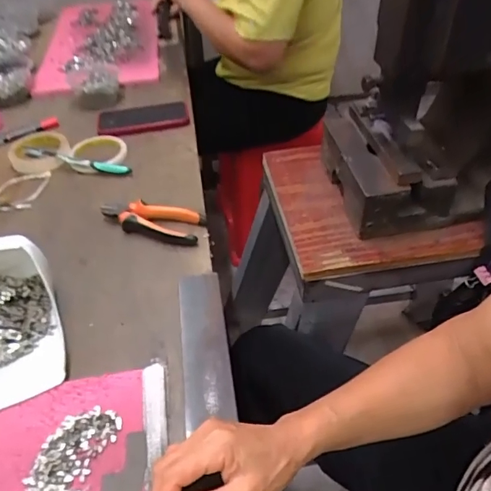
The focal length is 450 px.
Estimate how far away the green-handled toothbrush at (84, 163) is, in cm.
73.4
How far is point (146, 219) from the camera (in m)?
0.611
